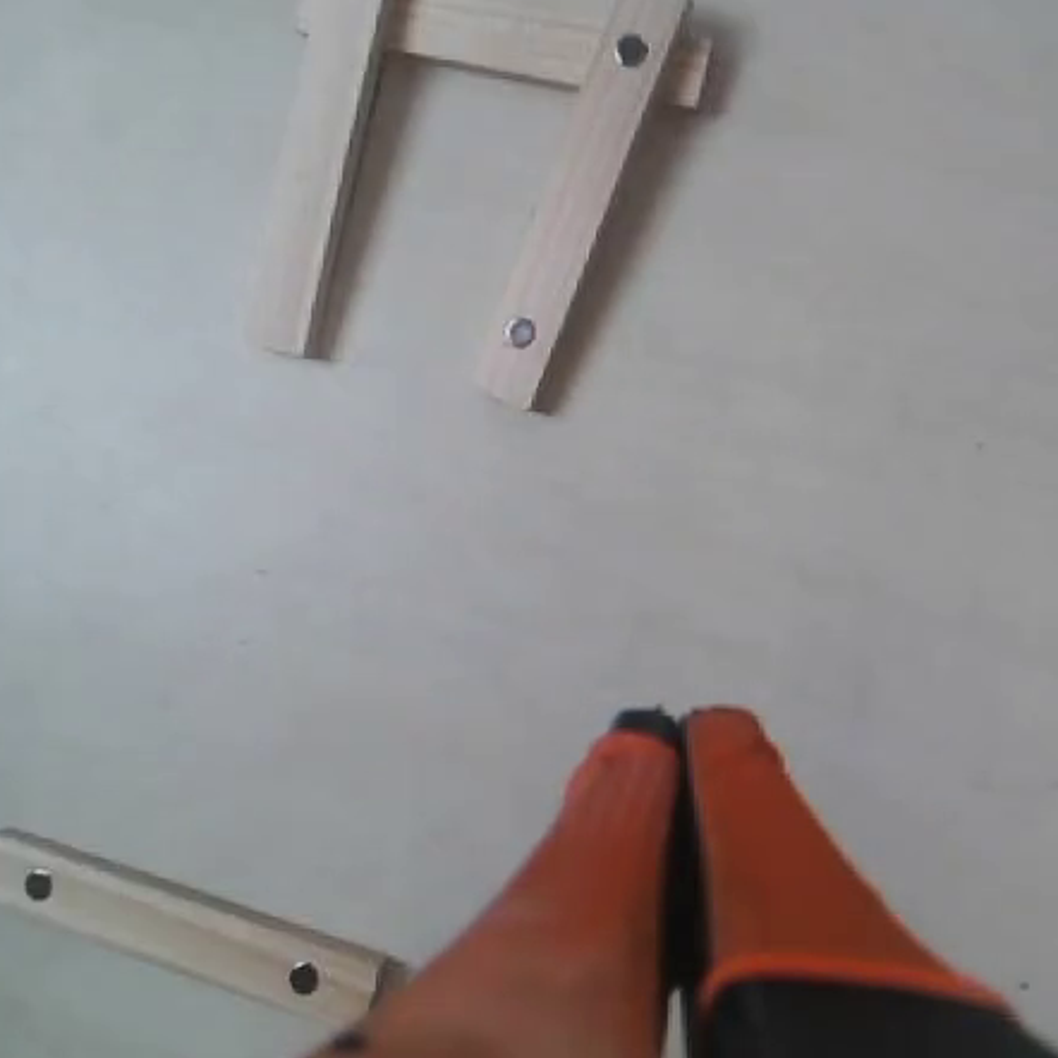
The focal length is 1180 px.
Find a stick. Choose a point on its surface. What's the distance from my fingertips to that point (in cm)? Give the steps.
Where the fingertips would meet: pixel (685, 796), depth: about 12.0 cm
Stick: pixel (180, 922), depth: about 29.7 cm
Forward = object depth - fingertip depth = 29.7 - 12.0 = 17.7 cm
Right of the fingertips: about -12.7 cm
Down from the fingertips: about 7.8 cm
Distance = sqrt(forward^2 + right^2 + down^2) = sqrt(17.7^2 + (-12.7)^2 + 7.8^2) = 23.1 cm
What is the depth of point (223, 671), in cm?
30.3
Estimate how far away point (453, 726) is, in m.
0.293
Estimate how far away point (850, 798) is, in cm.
27.8
